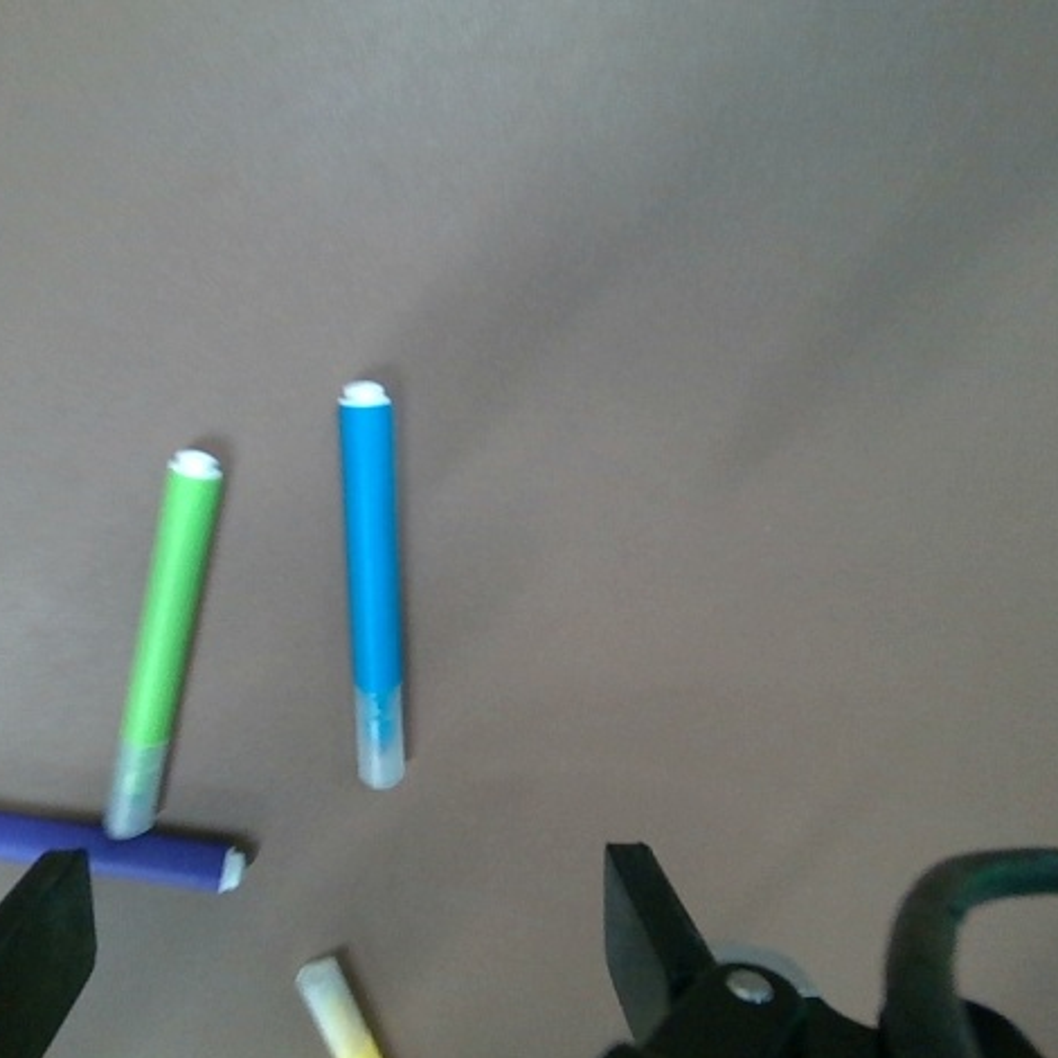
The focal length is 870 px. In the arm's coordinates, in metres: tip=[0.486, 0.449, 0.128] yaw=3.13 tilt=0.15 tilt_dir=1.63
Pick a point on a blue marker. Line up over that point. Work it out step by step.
Blue marker: at (374, 581)
Where the gripper would land: (364, 637)
Gap right in the image: about 0.004 m
Gap up in the image: about 0.018 m
Image right, in the arm's axes = (cos(yaw), sin(yaw)) = (cos(3.13), sin(3.13)) = (-1.000, 0.012)
Image up, in the arm's axes = (-sin(yaw), cos(yaw)) = (-0.012, -1.000)
Move = gap right * image right + gap up * image up = 0.004 * (-1.000, 0.012) + 0.018 * (-0.012, -1.000) = (-0.004, -0.018) m
Goal = tip + move = (0.486, 0.449) + (-0.004, -0.018) = (0.482, 0.431) m
Distance to move = sqrt((-0.004)^2 + (-0.018)^2) = 0.018 m
Already lined up (within 0.02 m)? 0.018 < 0.02, so yes
